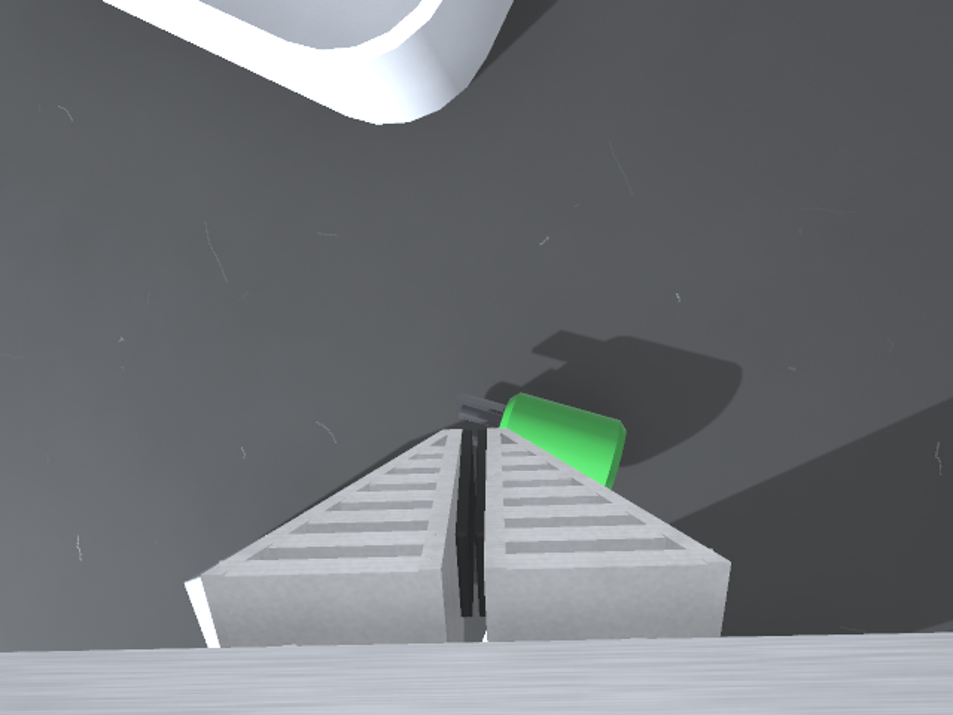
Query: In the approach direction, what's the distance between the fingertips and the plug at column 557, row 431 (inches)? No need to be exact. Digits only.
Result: 3
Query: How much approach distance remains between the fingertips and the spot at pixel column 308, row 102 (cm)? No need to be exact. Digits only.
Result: 15
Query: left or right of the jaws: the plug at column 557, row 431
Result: right
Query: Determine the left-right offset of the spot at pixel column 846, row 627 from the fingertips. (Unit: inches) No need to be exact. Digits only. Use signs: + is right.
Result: +5
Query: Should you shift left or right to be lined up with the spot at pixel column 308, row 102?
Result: left
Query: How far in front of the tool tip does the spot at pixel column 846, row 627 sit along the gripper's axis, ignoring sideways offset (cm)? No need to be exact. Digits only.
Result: 6
